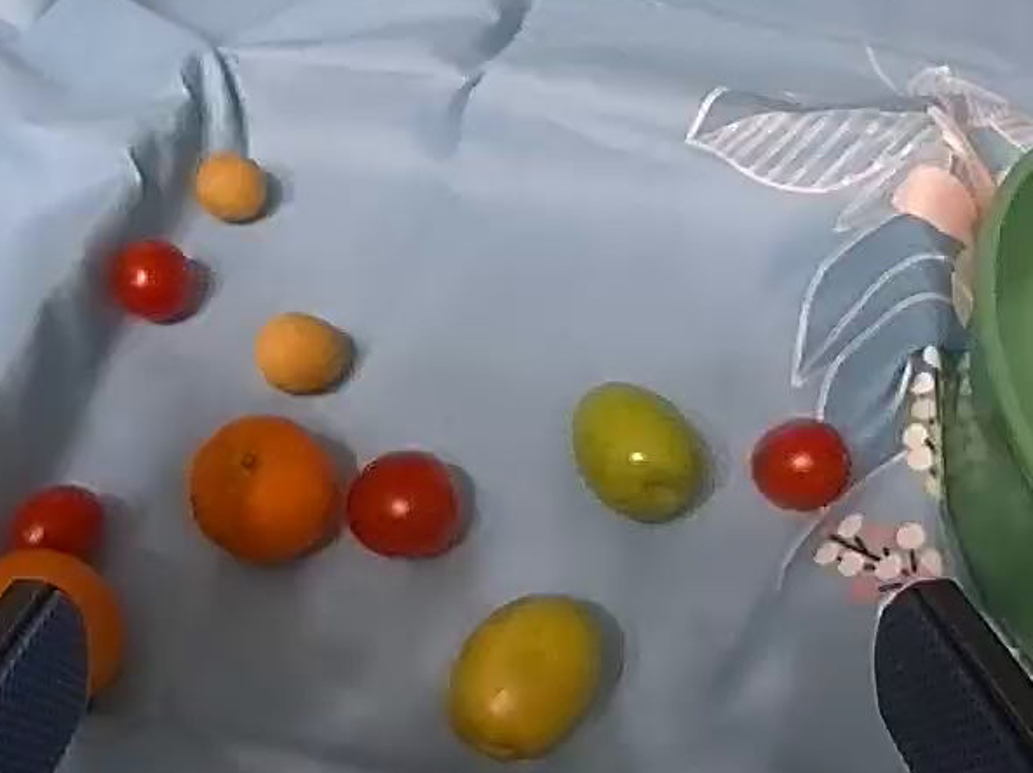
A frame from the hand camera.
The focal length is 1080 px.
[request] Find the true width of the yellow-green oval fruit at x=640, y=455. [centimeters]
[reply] 4.4
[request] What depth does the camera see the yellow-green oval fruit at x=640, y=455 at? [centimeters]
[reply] 29.3
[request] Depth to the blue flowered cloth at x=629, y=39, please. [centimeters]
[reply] 44.5
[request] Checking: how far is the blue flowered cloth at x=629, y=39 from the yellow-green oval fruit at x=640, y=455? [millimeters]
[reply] 216
